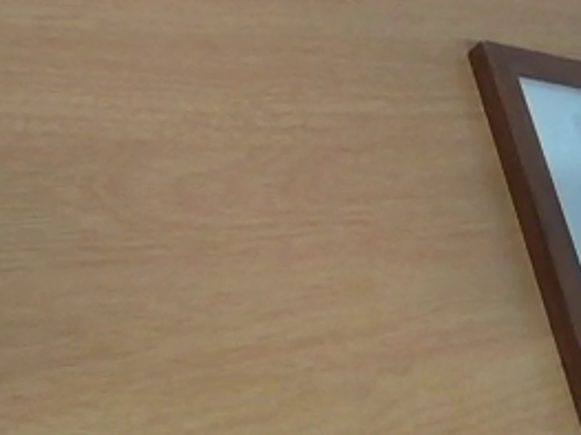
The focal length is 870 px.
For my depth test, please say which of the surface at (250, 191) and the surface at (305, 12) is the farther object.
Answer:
the surface at (305, 12)
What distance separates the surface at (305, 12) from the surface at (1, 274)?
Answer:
25.9 cm
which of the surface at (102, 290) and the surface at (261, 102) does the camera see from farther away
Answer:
the surface at (261, 102)
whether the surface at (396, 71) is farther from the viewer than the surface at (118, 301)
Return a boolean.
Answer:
true
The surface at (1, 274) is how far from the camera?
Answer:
35.0 cm
